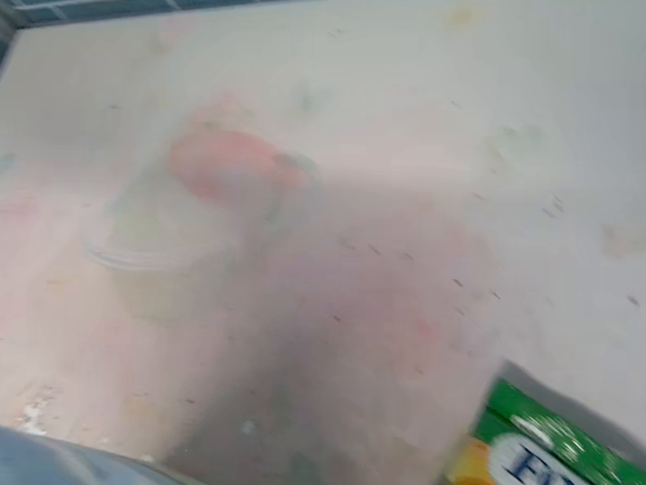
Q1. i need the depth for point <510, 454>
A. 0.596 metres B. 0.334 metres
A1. B.

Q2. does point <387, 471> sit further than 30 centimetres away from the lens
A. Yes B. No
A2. A.

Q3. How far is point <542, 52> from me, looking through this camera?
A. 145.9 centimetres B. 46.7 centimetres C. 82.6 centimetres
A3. B.

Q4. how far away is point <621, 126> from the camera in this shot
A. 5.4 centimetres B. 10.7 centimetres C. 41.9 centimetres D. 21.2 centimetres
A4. C.

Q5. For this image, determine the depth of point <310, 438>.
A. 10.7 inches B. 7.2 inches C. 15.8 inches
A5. C.

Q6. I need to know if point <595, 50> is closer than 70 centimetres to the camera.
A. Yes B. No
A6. A.

